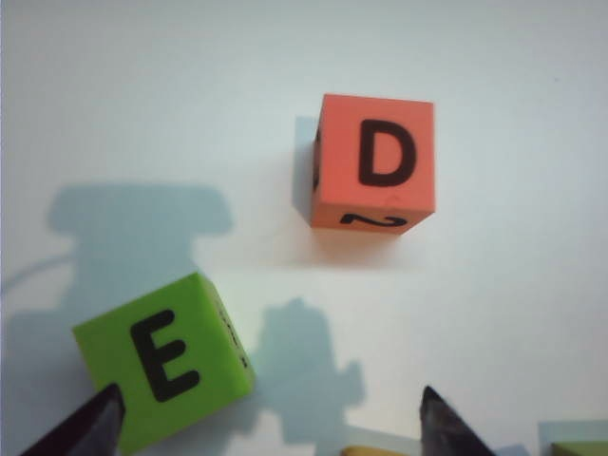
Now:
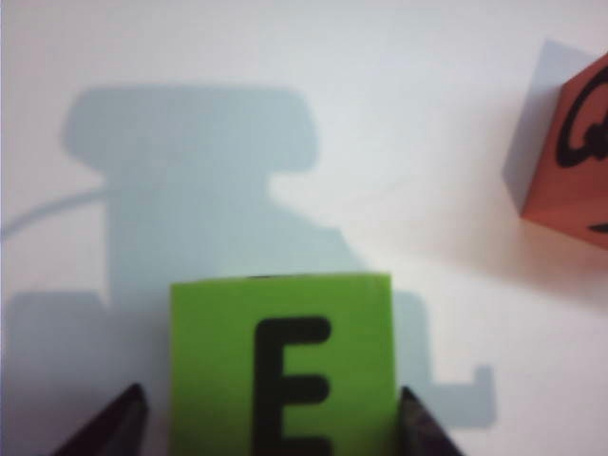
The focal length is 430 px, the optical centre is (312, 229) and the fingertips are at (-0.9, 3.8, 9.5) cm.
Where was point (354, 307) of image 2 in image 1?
[184, 298]
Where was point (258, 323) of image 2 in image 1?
[130, 328]
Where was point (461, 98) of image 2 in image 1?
[255, 163]
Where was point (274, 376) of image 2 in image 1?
[150, 351]
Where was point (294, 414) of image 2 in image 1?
[170, 366]
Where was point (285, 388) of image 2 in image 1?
[159, 355]
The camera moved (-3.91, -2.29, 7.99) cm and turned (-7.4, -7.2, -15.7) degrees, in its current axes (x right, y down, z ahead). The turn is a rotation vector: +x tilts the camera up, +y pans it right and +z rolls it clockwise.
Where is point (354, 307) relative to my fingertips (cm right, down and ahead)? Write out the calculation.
Same point in image 1: (184, 298)
Lens distortion: small
With the camera's turn undone = (184, 298) rotated by (7.4, 7.2, 15.7) degrees = (235, 213)
Parallax in x = 235 - 354 = -119 px
Pixels from centre = 235 - 312 = -77 px
Depth = (focal length · move right - pixels from centre · move ahead) / parallax = (430 · (-3.91) - (-77) · 7.99) / (-119) = (-1681.3 - (-615.23)) / (-119) = -1066.07 / (-119) = 9.0 cm
Right of the camera = (x - centre x) · depth / focal length = (354 - 312) · 9.0 / 430 = 0.9 cm
Down from the camera = (y - centre y) · depth / focal length = (307 - 229) · 9.0 / 430 = 1.6 cm
Offset = (right, down, depth) - fingertips = (0.9, 1.6, 9.0) - (-0.9, 3.8, 9.5) = (1.8, -2.2, -0.5) cm
Between the fingers? no
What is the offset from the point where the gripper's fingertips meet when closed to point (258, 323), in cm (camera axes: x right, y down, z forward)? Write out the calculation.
Same point in image 1: (130, 328)
Lens distortion: small
With the camera's turn undone = (130, 328) rotated by (7.4, 7.2, 15.7) degrees = (181, 226)
Parallax in y = 226 - 323 = -97 px
Pixels from centre = 226 - 229 = -3 px
Depth = (focal length · move down - pixels from centre · move ahead) / parallax = (430 · (-2.29) - (-3) · 7.99) / (-97) = (-984.7 - (-23.97)) / (-97) = -960.73 / (-97) = 9.9 cm
Right of the camera = (x - centre x) · depth / focal length = (258 - 312) · 9.9 / 430 = -1.2 cm
Down from the camera = (y - centre y) · depth / focal length = (323 - 229) · 9.9 / 430 = 2.2 cm
Offset = (right, down, depth) - fingertips = (-1.2, 2.2, 9.9) - (-0.9, 3.8, 9.5) = (-0.3, -1.6, 0.4) cm
Between the fingers? maybe
